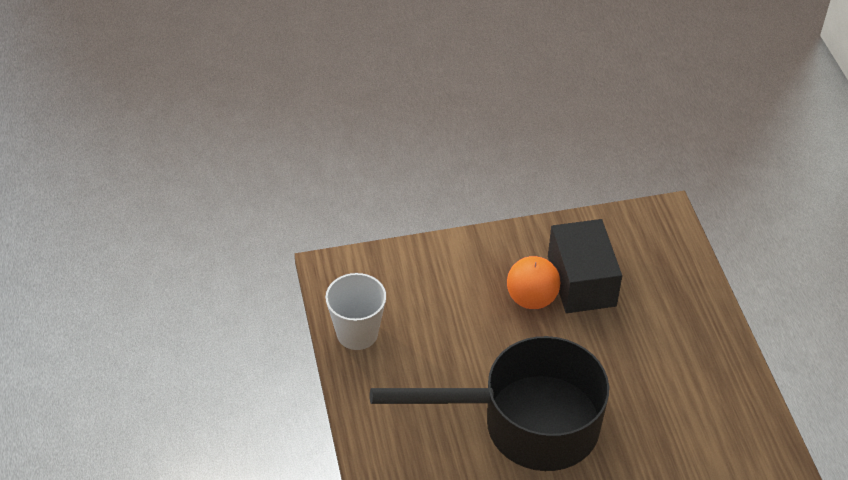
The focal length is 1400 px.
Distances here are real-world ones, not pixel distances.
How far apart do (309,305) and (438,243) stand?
239mm

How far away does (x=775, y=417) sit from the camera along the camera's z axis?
6.684 ft

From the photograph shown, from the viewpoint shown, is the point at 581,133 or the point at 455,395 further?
the point at 581,133

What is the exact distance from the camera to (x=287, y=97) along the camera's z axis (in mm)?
3418

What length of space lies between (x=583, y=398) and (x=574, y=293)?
16.8 cm

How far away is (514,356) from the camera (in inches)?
79.57

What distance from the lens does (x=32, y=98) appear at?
3406 mm

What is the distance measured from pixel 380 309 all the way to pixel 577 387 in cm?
31.4

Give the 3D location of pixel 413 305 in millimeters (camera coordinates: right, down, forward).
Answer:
(-16, 102, 2168)

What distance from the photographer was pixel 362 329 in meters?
2.059

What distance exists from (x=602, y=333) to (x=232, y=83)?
1.601m

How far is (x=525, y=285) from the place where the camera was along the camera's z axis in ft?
6.936

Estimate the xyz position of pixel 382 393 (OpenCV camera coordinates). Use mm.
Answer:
(-57, 210, 1910)

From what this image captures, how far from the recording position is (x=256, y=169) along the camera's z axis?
3.256 meters

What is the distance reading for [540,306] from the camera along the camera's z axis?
2134 millimetres

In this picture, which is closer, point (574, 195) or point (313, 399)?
point (313, 399)
